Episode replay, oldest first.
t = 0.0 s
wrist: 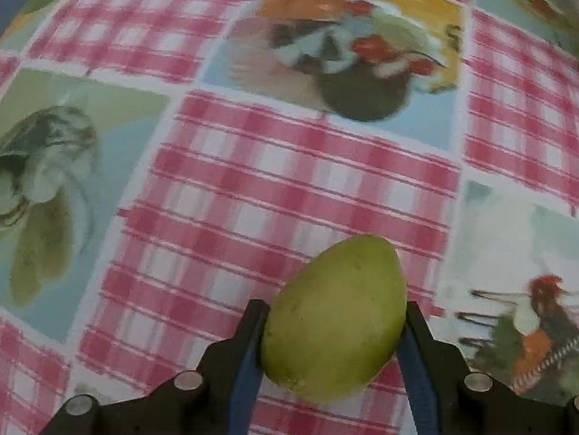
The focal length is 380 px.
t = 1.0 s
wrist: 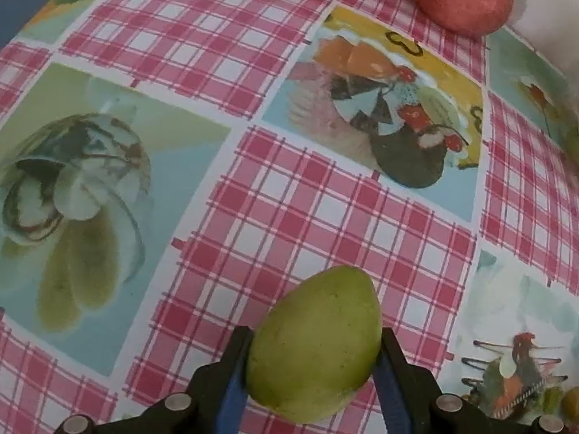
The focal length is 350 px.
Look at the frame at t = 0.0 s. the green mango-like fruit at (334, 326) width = 1.4 inches.
